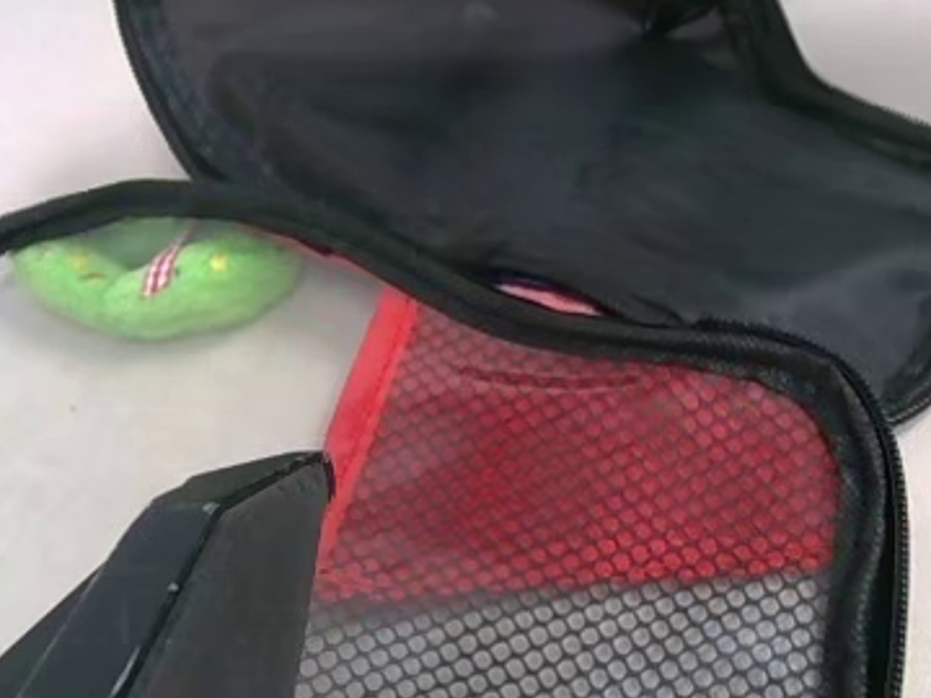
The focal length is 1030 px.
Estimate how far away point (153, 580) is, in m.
0.069
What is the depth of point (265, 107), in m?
0.267
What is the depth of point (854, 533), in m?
0.191
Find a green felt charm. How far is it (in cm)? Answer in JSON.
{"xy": [138, 277], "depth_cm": 25.7}
